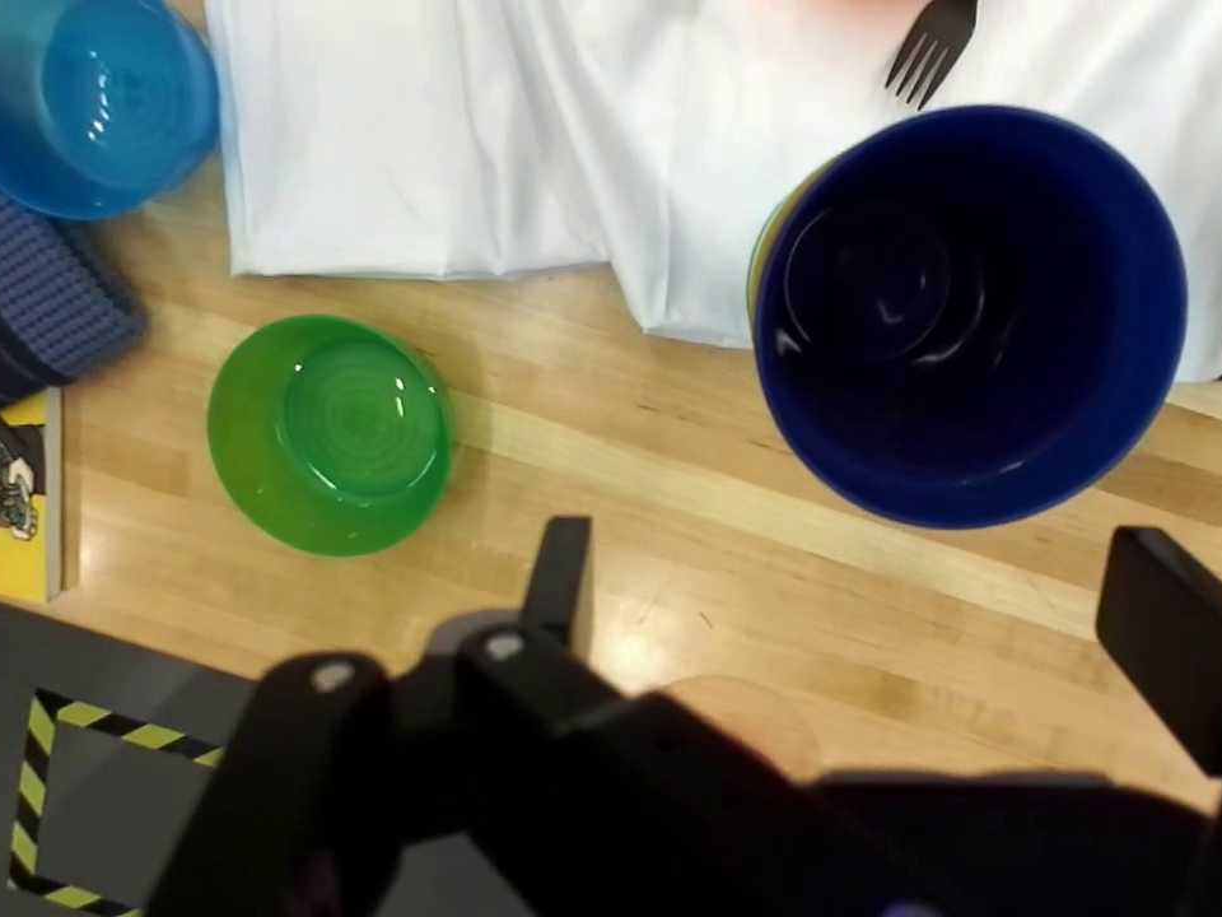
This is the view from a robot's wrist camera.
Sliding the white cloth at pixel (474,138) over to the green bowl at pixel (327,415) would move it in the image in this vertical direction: down.
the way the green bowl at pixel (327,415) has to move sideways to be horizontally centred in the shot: right.
